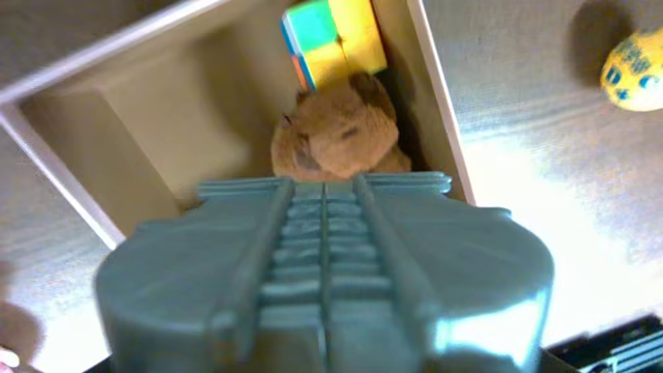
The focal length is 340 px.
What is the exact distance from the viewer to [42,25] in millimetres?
209

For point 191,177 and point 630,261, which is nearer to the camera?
point 191,177

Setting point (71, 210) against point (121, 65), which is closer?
point (121, 65)

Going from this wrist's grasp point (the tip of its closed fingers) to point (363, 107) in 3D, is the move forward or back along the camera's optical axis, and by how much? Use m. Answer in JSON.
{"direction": "forward", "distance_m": 0.098}

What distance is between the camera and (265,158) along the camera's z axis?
0.872 ft

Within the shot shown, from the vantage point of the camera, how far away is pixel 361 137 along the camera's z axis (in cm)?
19.5

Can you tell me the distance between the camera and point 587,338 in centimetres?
45.0

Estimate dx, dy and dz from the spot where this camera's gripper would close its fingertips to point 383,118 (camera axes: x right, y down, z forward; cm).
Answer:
(3.0, -7.3, 9.9)

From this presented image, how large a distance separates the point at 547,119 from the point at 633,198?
171mm

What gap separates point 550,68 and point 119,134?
1.168 ft

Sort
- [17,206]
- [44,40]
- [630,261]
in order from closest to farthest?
[44,40]
[17,206]
[630,261]

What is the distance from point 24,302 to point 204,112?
20.9 centimetres

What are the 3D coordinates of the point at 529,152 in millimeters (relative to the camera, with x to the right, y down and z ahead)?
(192, -34, 326)

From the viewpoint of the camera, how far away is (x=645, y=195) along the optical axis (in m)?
0.382

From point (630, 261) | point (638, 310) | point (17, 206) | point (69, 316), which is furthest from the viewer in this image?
point (638, 310)

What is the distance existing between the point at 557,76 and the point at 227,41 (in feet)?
0.945

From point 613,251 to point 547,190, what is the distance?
0.149 meters

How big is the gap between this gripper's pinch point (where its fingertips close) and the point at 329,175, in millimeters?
113

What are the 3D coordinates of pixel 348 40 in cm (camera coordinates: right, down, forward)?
(1.0, -9.0, 20.7)

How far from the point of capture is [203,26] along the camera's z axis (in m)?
0.227

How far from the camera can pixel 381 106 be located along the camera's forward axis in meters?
0.195

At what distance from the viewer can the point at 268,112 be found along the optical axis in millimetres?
255

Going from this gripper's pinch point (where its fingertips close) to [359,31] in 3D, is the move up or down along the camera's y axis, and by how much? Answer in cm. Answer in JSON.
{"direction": "up", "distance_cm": 12.9}

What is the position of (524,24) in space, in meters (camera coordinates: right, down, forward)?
(0.162, -0.137, 0.280)

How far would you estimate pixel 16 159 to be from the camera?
0.753ft

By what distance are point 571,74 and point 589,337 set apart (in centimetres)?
36.3

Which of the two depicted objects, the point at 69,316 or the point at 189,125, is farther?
the point at 69,316
